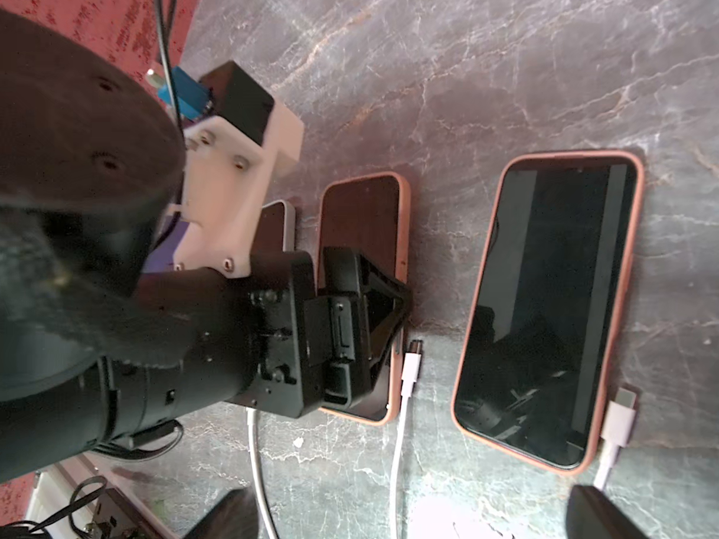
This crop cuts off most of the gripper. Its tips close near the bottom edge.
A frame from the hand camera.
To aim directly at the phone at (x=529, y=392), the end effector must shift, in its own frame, down.
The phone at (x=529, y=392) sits 12.2cm from the gripper's fingertips.
